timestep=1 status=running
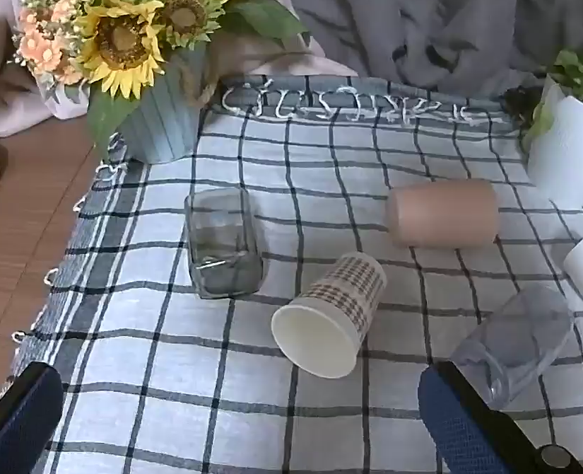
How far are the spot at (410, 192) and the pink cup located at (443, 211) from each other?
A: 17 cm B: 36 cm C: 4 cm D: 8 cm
C
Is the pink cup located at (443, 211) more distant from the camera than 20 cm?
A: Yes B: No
A
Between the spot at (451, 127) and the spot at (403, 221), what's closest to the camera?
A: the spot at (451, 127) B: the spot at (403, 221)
B
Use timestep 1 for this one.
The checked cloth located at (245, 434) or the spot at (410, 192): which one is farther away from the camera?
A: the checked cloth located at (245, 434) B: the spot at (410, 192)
B
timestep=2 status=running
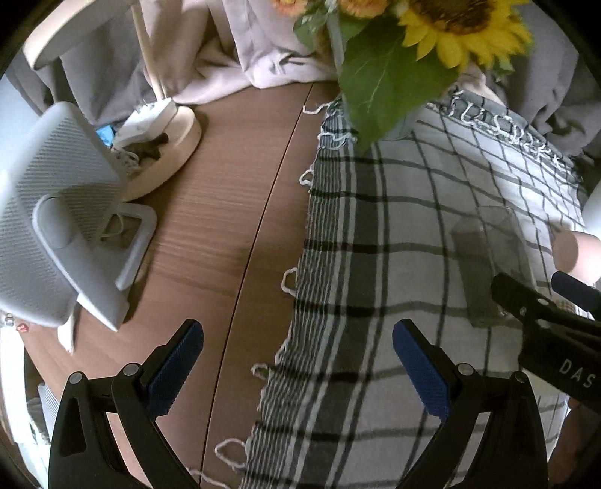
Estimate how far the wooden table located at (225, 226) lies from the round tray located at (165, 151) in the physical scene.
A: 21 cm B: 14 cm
B
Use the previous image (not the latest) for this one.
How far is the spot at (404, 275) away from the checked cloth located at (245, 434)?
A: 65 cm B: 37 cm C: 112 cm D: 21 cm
D
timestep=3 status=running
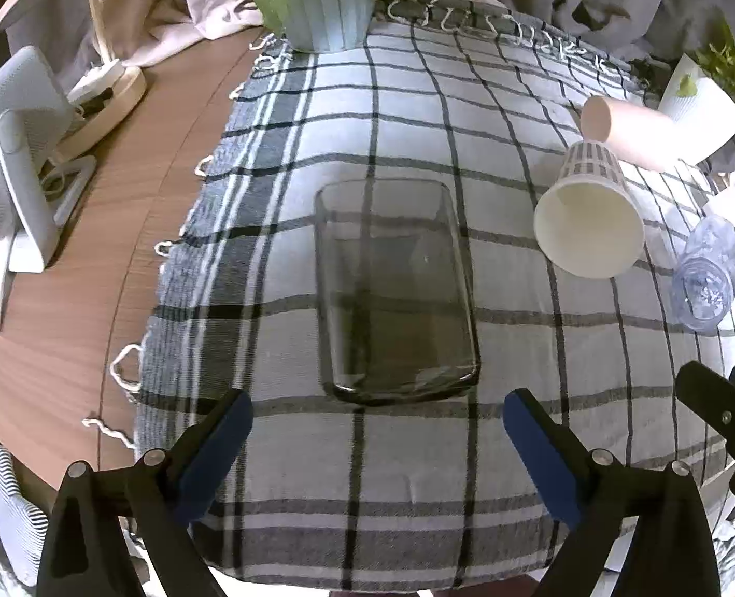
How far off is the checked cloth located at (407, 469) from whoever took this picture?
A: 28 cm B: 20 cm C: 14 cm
C
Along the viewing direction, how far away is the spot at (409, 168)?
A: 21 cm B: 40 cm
A
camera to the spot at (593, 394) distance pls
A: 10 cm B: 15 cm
B
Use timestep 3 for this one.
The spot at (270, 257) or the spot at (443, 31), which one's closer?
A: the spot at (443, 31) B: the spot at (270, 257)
B
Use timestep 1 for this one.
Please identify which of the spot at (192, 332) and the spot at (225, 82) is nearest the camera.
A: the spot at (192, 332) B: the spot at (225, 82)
A
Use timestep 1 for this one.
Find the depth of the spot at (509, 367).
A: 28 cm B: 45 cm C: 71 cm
A
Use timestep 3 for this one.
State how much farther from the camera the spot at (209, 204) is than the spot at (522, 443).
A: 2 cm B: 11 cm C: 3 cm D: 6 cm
B
